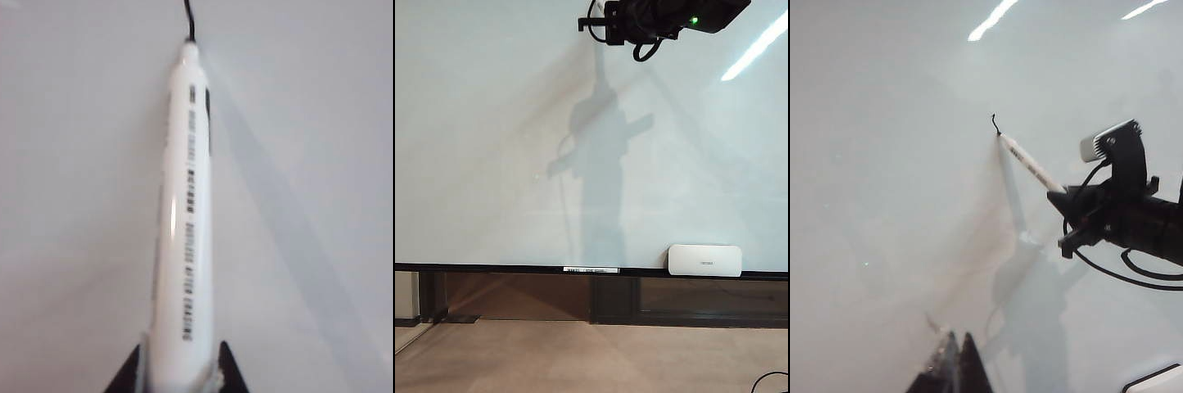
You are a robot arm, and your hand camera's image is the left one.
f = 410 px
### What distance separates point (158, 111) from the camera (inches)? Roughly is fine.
7 inches

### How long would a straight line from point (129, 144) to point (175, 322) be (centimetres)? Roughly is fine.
10 centimetres

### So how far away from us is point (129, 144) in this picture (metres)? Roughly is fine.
0.18 metres

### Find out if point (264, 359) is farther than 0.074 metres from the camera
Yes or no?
yes

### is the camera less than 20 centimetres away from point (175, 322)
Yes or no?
yes

